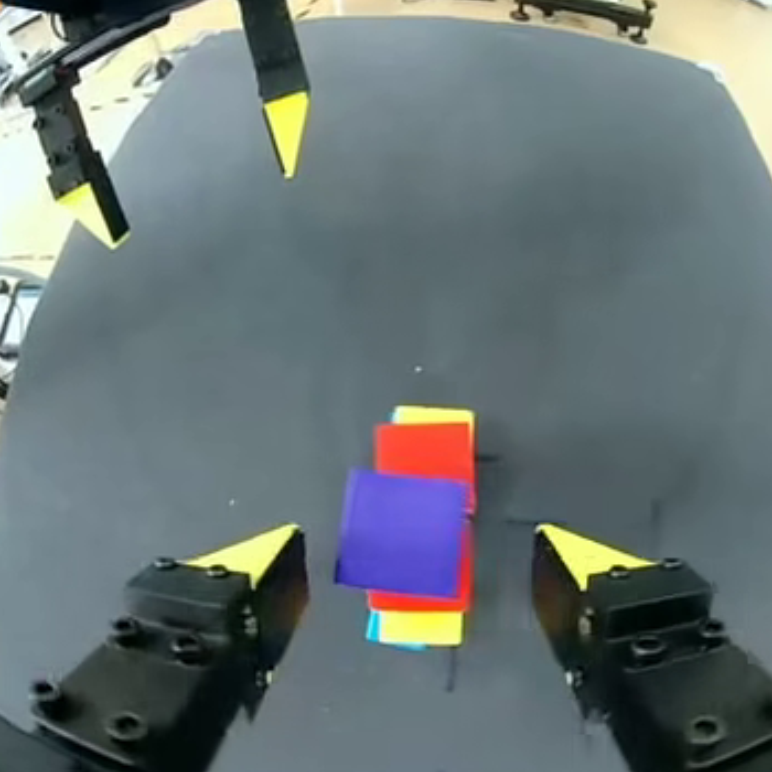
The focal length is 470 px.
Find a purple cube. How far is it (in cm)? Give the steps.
Position in the image: (400, 545)
Edge pixels: (343, 526), (459, 541)
Apparent size = sqrt((459 - 343)^2 + (541 - 526)^2) = 117 px
True size ≈ 3.0 cm
Distance = focal length * true size / apparent size = 470 * 3.0 / 117 = 12.1 cm
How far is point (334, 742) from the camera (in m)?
0.197
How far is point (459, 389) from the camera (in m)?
0.277
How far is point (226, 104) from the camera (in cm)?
38.1
